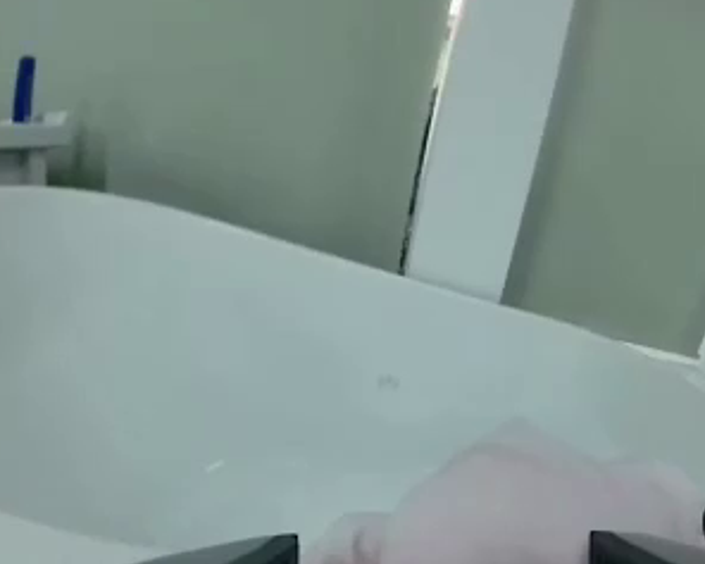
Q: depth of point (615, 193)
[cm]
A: 77.9 cm
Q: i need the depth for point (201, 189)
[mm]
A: 907 mm
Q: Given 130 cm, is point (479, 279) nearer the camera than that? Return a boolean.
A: true
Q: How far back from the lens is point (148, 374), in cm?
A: 69.3 cm
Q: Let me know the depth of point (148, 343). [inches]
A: 27.5 in
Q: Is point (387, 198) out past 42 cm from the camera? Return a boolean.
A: true
